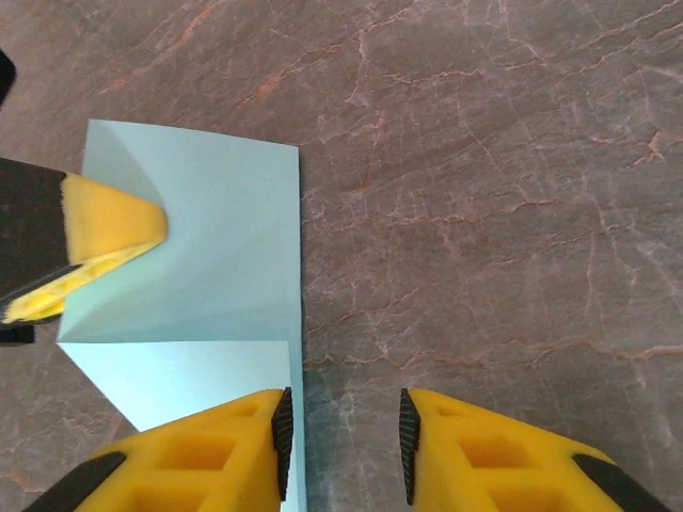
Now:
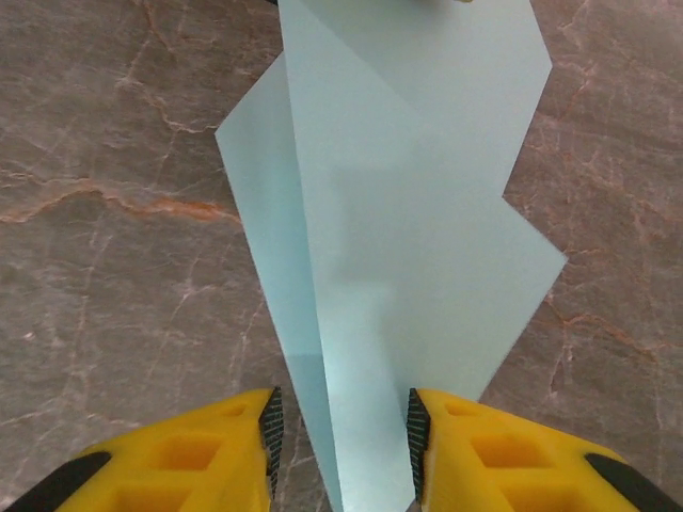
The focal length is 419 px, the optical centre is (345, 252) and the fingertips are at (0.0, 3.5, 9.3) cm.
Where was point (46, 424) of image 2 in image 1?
out of view
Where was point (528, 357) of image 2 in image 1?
[379, 411]
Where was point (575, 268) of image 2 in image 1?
[401, 315]
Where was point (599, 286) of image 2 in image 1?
[423, 321]
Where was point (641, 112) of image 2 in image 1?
[431, 128]
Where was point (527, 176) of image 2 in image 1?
[348, 256]
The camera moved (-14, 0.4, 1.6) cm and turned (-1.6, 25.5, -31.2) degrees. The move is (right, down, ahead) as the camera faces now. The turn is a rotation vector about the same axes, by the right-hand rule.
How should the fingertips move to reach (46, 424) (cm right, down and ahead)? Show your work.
In image 1: out of view, so can't triangulate
Estimated depth ≈ 10.2 cm
Right of the camera = (x - centre x) * depth / focal length = (46 - 345) * 10.2 / 419 = -7.3 cm
Down from the camera = (y - centre y) * depth / focal length = (424 - 252) * 10.2 / 419 = 4.2 cm
Offset = (right, down, depth) - fingertips = (-7.3, 4.2, 10.2) - (0.0, 3.5, 9.3) = (-7.3, 0.7, 0.9) cm
Would the fingertips close on that exact spot? no
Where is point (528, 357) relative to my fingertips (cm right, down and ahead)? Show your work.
In image 1: (379, 411)
Lens distortion: small
Corrected for the turn = (379, 411) rotated by (1.6, -25.5, 31.2) degrees = (98, 356)
Shift in x = 98 - 528 = -430 px
Pixels from centre = 98 - 345 = -247 px
Depth = (focal length * move right - pixels from centre * move ahead) / shift = (419 * (-14) - (-247) * 1.6) / (-430) = (-5866 - (-395.2)) / (-430) = -5470.8 / (-430) = 12.7 cm
Right of the camera = (x - centre x) * depth / focal length = (528 - 345) * 12.7 / 419 = 5.5 cm
Down from the camera = (y - centre y) * depth / focal length = (357 - 252) * 12.7 / 419 = 3.2 cm
Offset = (right, down, depth) - fingertips = (5.5, 3.2, 12.7) - (0.0, 3.5, 9.3) = (5.5, -0.3, 3.4) cm
Would the fingertips close on that exact spot? no
